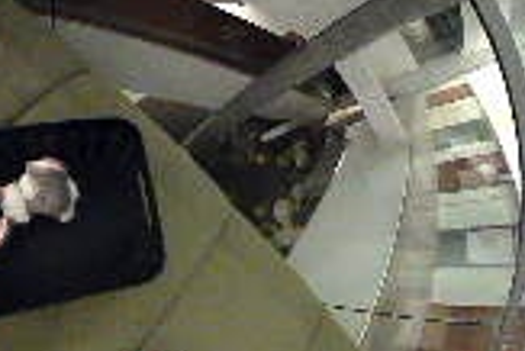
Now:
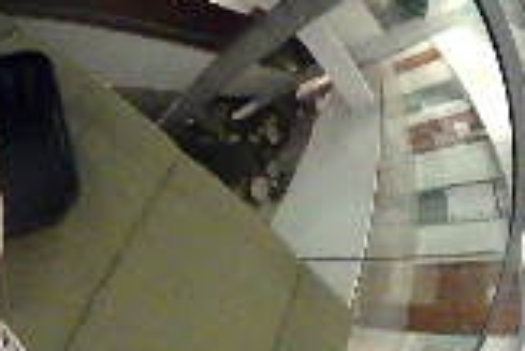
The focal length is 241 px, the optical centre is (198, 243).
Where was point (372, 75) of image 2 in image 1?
[403, 108]
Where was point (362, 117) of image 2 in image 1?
[390, 151]
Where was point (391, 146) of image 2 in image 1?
[417, 183]
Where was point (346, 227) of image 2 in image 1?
[366, 264]
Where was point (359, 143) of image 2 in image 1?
[385, 177]
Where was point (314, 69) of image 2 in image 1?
[346, 98]
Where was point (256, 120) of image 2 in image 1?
[284, 143]
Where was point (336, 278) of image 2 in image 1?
[351, 320]
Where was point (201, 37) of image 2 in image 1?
[238, 58]
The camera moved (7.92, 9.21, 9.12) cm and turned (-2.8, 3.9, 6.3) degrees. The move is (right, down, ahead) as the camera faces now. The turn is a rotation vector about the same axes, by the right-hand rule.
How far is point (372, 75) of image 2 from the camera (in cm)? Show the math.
Match in image 1: (403, 108)
Lens distortion: too large to triangulate
Estimated depth ≈ 417.2 cm
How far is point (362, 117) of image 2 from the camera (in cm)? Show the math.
Match in image 1: (390, 151)
Lens distortion: too large to triangulate
Estimated depth ≈ 358.2 cm
